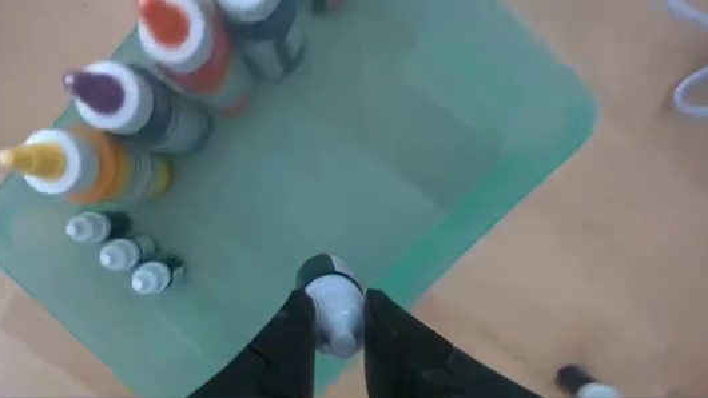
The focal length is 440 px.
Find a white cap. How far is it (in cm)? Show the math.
Position in the image: (119, 253)
Edge pixels: (99, 255), (140, 255)
Span in the image = 140 − 99 = 41 px
Actual span ≈ 2.2 cm
Distance from the camera = focal length × actual span ÷ span in the image = 440 × 2.2 ÷ 41 = 23.6 cm
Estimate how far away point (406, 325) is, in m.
0.084
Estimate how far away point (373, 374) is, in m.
0.098
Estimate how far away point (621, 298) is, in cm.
26.1
